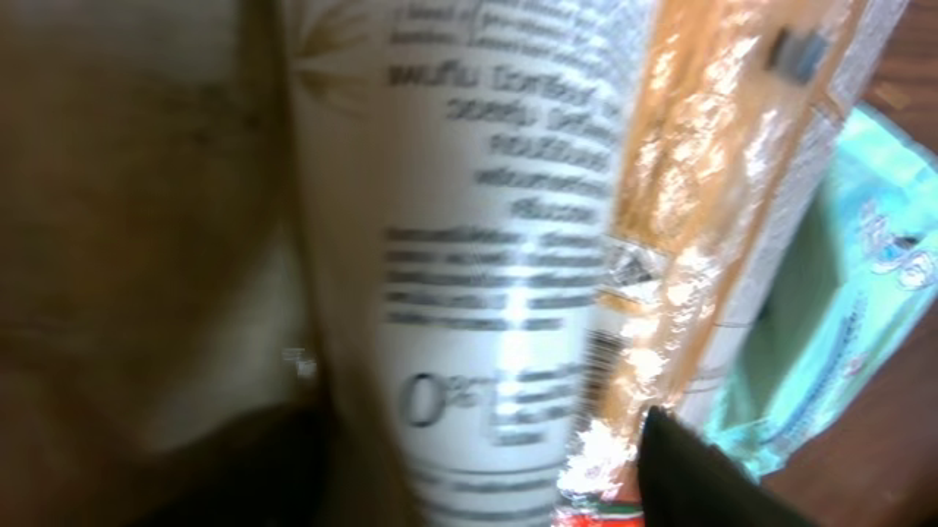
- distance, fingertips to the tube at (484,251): 52 mm
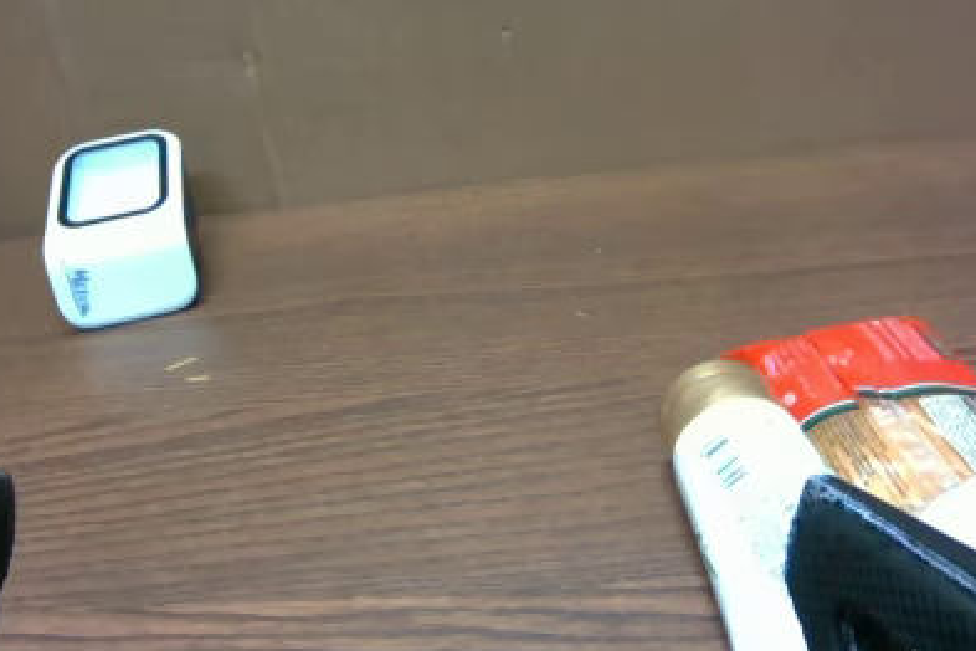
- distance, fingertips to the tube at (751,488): 222 mm
